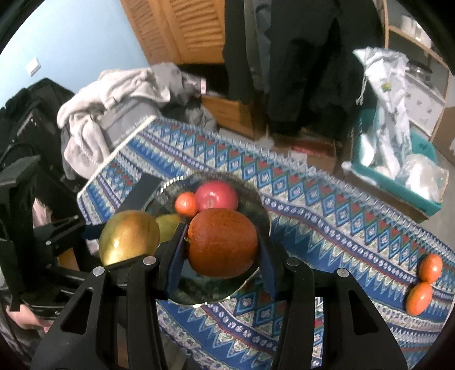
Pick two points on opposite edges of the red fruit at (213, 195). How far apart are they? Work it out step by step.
Actual size ≈ 7.1 cm
Opposite edges: (195, 196), (237, 195)
Size in the image = √((237 - 195)² + (196 - 195)²) = 42 px
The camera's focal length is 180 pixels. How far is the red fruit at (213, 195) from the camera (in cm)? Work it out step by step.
Depth = focal length × actual size / size in the image = 180 × 7.1 / 42 = 30.4 cm
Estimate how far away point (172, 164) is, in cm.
43.0
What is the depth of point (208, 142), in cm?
42.3
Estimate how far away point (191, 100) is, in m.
0.870
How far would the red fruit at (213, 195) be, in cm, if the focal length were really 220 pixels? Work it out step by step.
Depth = focal length × actual size / size in the image = 220 × 7.1 / 42 = 37.2 cm
